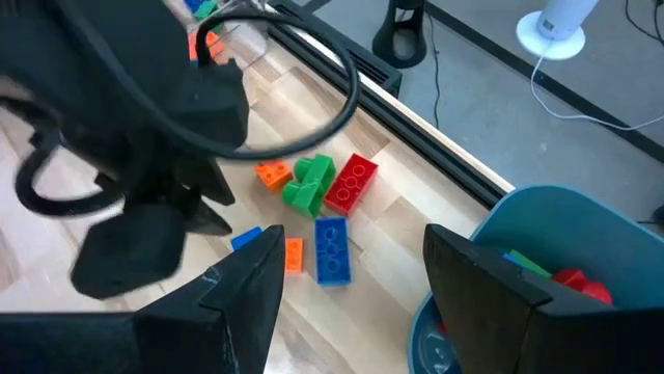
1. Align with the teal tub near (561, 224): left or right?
right
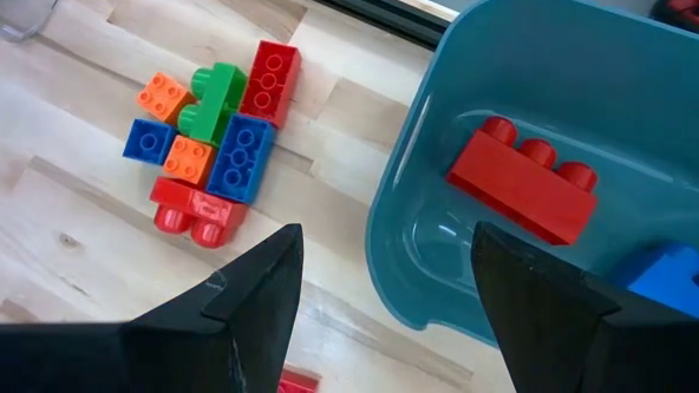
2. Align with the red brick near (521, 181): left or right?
right
